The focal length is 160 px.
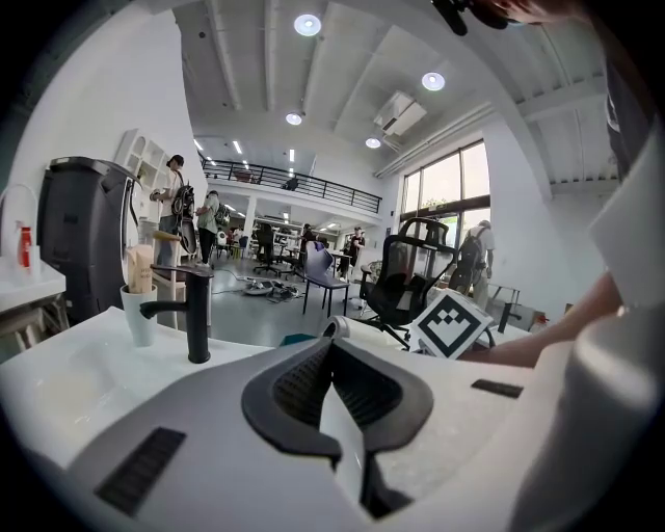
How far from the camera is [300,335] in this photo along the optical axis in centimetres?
77.8

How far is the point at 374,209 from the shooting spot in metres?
6.357

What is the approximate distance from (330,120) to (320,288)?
19.736 ft

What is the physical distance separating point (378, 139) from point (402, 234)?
567.5cm

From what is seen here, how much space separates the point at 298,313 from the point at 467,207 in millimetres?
4521

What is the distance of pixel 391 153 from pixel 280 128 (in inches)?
177.00

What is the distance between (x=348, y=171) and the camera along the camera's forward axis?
19.064 ft

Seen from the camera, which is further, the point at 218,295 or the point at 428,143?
the point at 428,143

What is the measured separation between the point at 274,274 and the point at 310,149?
5006 millimetres

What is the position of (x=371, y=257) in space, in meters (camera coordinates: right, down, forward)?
(0.546, -0.089, 2.117)

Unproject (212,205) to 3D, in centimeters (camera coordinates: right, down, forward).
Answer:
(-230.7, -113.2, 250.5)

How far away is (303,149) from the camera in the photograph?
5173 millimetres

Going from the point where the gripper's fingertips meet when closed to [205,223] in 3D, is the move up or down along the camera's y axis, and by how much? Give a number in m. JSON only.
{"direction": "up", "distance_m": 0.810}

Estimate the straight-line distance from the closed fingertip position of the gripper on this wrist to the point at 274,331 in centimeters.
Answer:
131.7

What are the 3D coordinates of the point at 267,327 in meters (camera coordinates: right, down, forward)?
(-0.556, 0.558, 1.248)

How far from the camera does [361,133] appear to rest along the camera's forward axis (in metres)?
4.919

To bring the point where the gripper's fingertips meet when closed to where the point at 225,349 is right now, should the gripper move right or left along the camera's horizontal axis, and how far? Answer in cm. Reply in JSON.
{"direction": "left", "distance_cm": 24.0}

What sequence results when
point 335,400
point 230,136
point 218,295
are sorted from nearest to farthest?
1. point 335,400
2. point 218,295
3. point 230,136

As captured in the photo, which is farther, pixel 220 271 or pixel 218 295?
pixel 220 271

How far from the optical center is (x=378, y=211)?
6493 millimetres

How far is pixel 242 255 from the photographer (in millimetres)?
4788

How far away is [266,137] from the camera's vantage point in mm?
4708

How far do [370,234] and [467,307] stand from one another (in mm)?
7050

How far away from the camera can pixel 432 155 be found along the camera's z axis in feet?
12.707

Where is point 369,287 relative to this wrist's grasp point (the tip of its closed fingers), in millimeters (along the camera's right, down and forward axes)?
(318, 153, 1219)

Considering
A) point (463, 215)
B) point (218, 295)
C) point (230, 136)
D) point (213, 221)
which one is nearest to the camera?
point (218, 295)

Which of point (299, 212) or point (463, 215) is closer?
point (463, 215)
